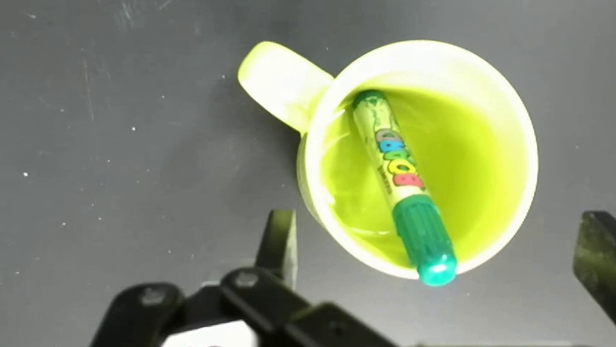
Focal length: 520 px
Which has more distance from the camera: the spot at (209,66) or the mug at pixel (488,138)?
spot at (209,66)

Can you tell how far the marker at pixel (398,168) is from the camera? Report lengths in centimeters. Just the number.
20.8

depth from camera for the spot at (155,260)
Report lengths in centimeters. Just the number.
27.4

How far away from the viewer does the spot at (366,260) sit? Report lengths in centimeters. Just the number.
18.6

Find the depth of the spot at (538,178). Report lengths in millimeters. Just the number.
289

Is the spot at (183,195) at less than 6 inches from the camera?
nope

